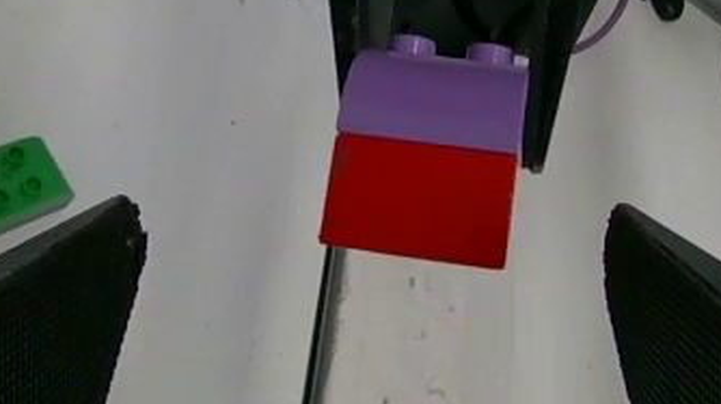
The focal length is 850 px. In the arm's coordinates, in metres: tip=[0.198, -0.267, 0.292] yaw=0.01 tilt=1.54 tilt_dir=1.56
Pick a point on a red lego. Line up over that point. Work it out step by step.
Red lego: at (430, 202)
Where the gripper would land: (367, 215)
Gap right in the picture: about 0.004 m
Gap up in the picture: about -0.003 m
Picture right, in the arm's axes = (cos(yaw), sin(yaw)) = (cos(0.01), sin(0.01)) = (1.000, 0.010)
Picture up, in the arm's axes = (-sin(yaw), cos(yaw)) = (-0.010, 1.000)
Move = gap right * picture right + gap up * picture up = 0.004 * (1.000, 0.010) + (-0.003) * (-0.010, 1.000) = (0.004, -0.003) m
New position = tip + move = (0.198, -0.267) + (0.004, -0.003) = (0.202, -0.270) m
Distance to move = sqrt(0.004^2 + (-0.003)^2) = 0.005 m
Lined up before the move (within 0.02 m)? 0.005 < 0.02, so yes
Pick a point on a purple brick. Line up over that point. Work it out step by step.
Purple brick: at (411, 98)
Where the gripper would land: (367, 215)
Gap right in the picture: about -0.001 m
Gap up in the picture: about 0.015 m
Picture right, in the arm's axes = (cos(yaw), sin(yaw)) = (cos(0.01), sin(0.01)) = (1.000, 0.010)
Picture up, in the arm's axes = (-sin(yaw), cos(yaw)) = (-0.010, 1.000)
Move = gap right * picture right + gap up * picture up = -0.001 * (1.000, 0.010) + 0.015 * (-0.010, 1.000) = (-0.001, 0.015) m
New position = tip + move = (0.198, -0.267) + (-0.001, 0.015) = (0.197, -0.252) m
Distance to move = sqrt((-0.001)^2 + 0.015^2) = 0.015 m
Lined up before the move (within 0.02 m)? 0.015 < 0.02, so yes
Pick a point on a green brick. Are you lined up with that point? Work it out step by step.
Green brick: at (11, 184)
Where the gripper would land: (367, 215)
Gap right in the picture: about -0.033 m
Gap up in the picture: about 0.124 m
Picture right, in the arm's axes = (cos(yaw), sin(yaw)) = (cos(0.01), sin(0.01)) = (1.000, 0.010)
Picture up, in the arm's axes = (-sin(yaw), cos(yaw)) = (-0.010, 1.000)
Move = gap right * picture right + gap up * picture up = -0.033 * (1.000, 0.010) + 0.124 * (-0.010, 1.000) = (-0.034, 0.124) m
New position = tip + move = (0.198, -0.267) + (-0.034, 0.124) = (0.164, -0.143) m
Distance to move = sqrt((-0.034)^2 + 0.124^2) = 0.129 m
Lined up (within 0.02 m)? 0.129 >= 0.02, so no
